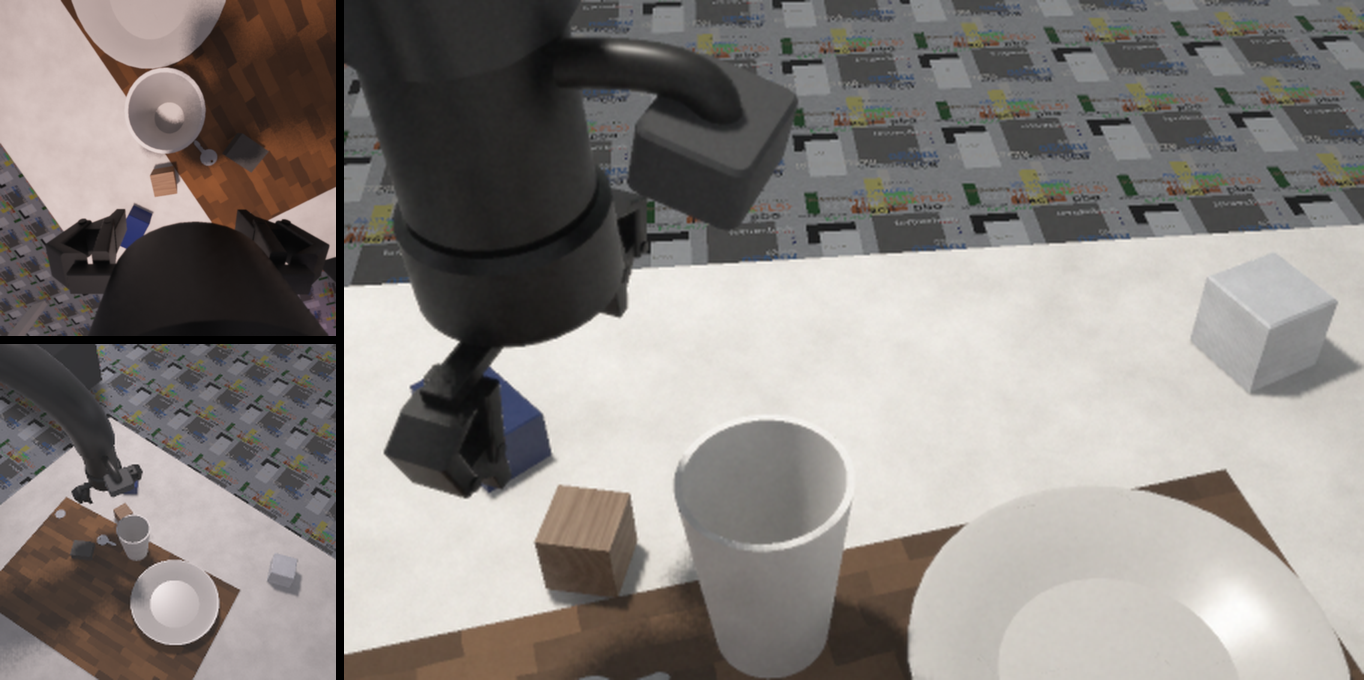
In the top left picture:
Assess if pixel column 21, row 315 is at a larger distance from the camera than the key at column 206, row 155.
Yep

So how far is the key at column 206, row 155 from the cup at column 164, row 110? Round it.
Approximately 9 cm

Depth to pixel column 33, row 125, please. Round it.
Approximately 24 cm

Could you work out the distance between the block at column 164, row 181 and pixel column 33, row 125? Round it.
Approximately 22 cm

